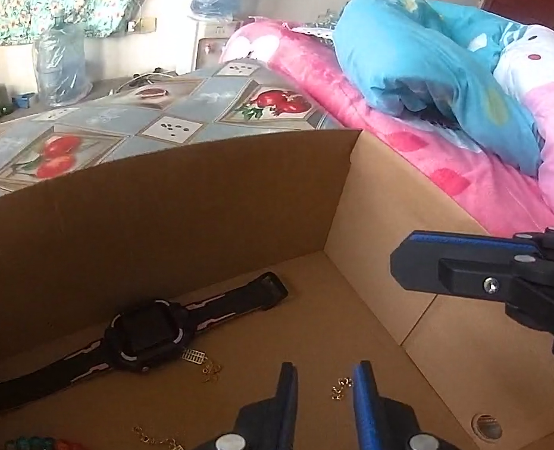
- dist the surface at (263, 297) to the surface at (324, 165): 0.096 metres
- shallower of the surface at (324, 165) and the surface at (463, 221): the surface at (463, 221)
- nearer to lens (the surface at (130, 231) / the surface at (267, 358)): the surface at (130, 231)
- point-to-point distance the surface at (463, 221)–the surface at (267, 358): 0.142 metres
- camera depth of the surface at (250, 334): 0.228 metres
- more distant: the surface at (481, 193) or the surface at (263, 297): the surface at (481, 193)
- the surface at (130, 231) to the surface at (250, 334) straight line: 0.101 metres
